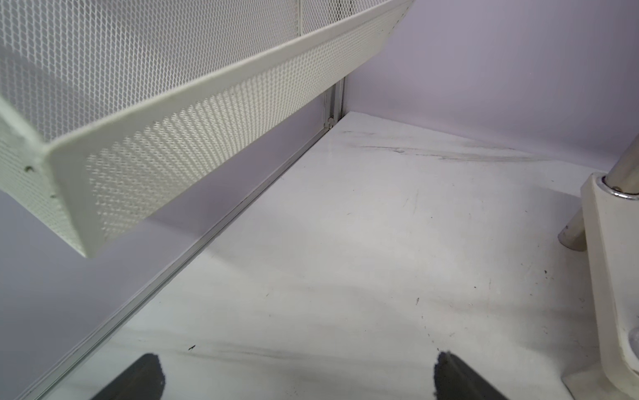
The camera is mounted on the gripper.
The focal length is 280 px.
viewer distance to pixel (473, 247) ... 11.5 inches
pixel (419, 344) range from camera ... 8.6 inches
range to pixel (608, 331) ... 6.5 inches
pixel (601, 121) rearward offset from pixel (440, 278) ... 5.5 inches
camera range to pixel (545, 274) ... 10.6 inches
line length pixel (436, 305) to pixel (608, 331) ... 4.0 inches
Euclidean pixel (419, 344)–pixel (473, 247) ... 4.8 inches
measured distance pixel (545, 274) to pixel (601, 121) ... 10.6 inches
